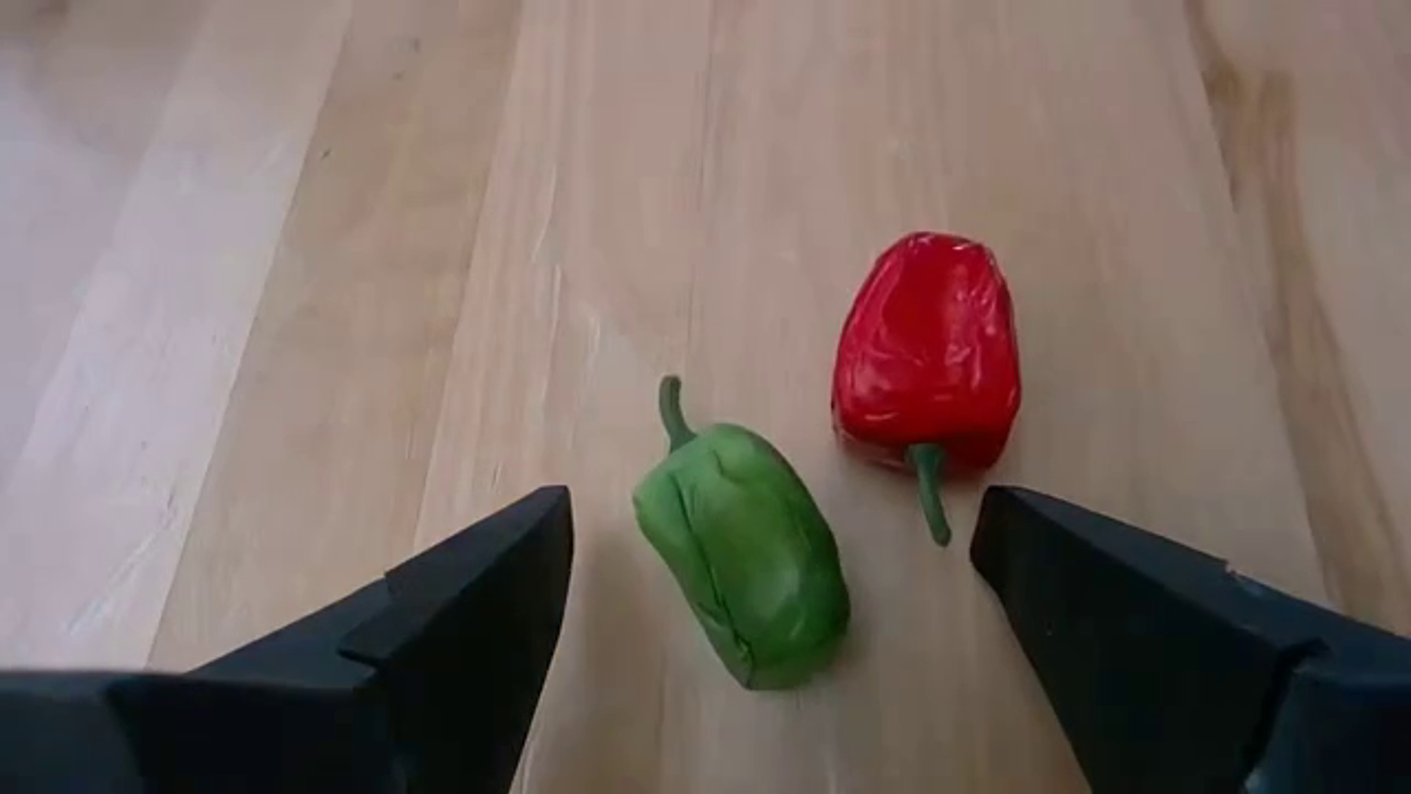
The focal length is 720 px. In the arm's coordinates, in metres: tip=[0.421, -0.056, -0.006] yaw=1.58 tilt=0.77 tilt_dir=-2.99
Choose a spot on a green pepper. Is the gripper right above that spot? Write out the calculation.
Green pepper: pixel (741, 550)
Spot straight below the gripper: (777, 529)
Error right in the picture ≈ -0.004 m
Error up in the picture ≈ -0.007 m
Picture right, in the arm's axes = (cos(yaw), sin(yaw)) = (cos(1.58), sin(1.58)) = (-0.009, 1.000)
Picture up, in the arm's axes = (-sin(yaw), cos(yaw)) = (-1.000, -0.009)
Move = error right × picture right + error up × picture up = -0.004 × (-0.009, 1.000) + (-0.007) × (-1.000, -0.009) = (0.007, -0.004) m
Target = tip + move = (0.421, -0.056) + (0.007, -0.004) = (0.428, -0.060) m
Length of the move = √(0.007² + (-0.004)²) = 0.008 m
Lined up (within 0.02 m)? 0.008 < 0.02, so yes
